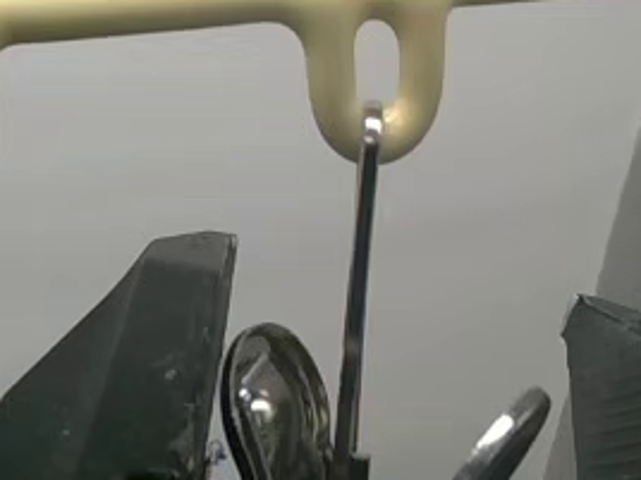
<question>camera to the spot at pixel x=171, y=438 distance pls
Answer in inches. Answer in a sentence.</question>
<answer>From the viewpoint of this photo, the spot at pixel x=171, y=438 is 2.7 inches away.</answer>
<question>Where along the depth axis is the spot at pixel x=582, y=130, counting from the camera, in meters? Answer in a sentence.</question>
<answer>The estimated depth of the spot at pixel x=582, y=130 from the camera is 0.770 meters.</answer>
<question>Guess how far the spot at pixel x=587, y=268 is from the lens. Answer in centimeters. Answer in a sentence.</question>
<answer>From the lens, the spot at pixel x=587, y=268 is about 83.3 centimeters away.</answer>
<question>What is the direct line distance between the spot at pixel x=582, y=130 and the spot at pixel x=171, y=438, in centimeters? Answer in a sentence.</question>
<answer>From the spot at pixel x=582, y=130 to the spot at pixel x=171, y=438 it is 74.5 centimeters.</answer>
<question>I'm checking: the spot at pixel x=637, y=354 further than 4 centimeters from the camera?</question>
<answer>Yes.</answer>
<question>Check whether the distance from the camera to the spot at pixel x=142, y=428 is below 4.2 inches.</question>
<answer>Yes.</answer>
